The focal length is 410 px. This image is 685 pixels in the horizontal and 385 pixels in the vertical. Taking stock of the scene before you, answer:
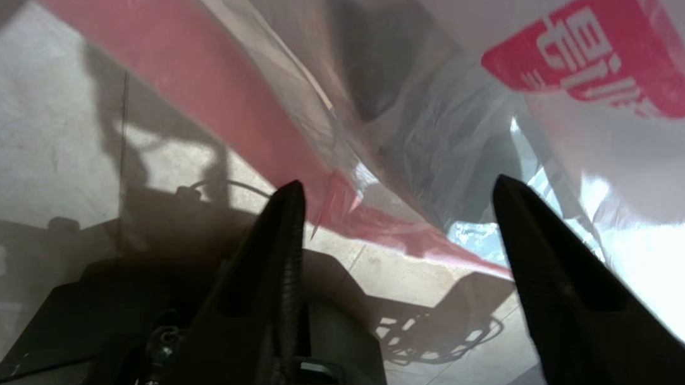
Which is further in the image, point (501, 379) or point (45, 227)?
point (501, 379)

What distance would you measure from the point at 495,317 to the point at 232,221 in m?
0.467

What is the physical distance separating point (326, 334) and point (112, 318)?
242mm

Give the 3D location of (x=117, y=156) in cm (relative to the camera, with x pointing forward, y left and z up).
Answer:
(45.2, 24.1, 3.8)

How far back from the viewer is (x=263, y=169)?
1.495 ft

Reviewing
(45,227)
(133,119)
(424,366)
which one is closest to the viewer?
(133,119)

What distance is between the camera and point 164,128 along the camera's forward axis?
0.433m

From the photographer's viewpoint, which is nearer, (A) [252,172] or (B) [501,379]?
(A) [252,172]

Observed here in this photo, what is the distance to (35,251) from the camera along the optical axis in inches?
21.13

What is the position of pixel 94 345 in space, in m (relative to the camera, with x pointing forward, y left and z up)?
(0.376, 0.226, -0.140)

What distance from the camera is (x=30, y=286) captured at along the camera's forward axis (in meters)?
0.574

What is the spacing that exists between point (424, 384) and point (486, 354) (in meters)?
0.146

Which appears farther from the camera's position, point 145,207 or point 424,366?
point 424,366

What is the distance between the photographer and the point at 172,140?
44.1cm

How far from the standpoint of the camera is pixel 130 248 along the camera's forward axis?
1.756 ft

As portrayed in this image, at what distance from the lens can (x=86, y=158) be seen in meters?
0.452

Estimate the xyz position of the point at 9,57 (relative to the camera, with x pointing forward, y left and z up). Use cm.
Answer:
(38.4, 29.5, 11.9)

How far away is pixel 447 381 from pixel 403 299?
0.968 feet

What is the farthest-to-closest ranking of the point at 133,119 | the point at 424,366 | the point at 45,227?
the point at 424,366 > the point at 45,227 > the point at 133,119

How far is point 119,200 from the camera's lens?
488mm

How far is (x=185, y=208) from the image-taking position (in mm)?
499

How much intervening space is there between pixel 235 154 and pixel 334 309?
27.6cm

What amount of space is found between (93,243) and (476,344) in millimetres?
631
